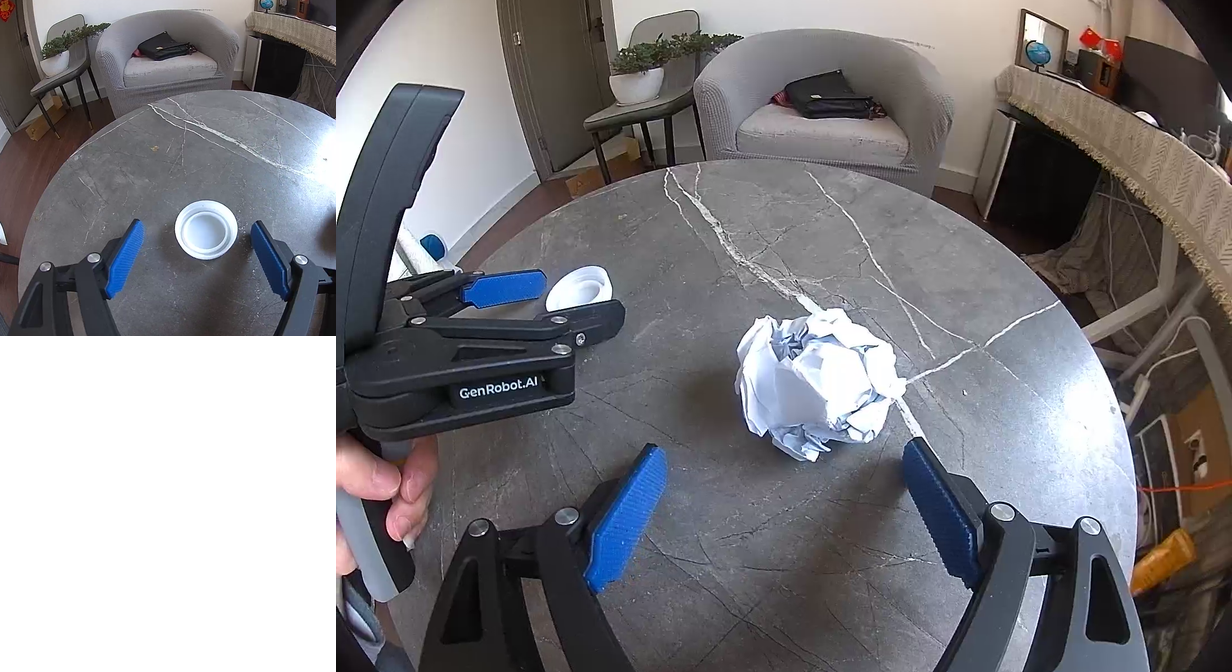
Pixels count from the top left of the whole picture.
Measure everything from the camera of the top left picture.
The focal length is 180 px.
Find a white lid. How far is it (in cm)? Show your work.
Pixel: (206, 234)
Opposite edges: (178, 244), (233, 214)
Apparent span = √((233 - 178)² + (244 - 214)²) = 63 px
Actual span ≈ 4.2 cm
Depth = focal length · actual span / apparent span = 180 · 4.2 / 63 = 12.0 cm
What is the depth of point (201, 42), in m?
0.855
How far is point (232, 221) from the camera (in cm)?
11.8
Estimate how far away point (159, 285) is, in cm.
9.8
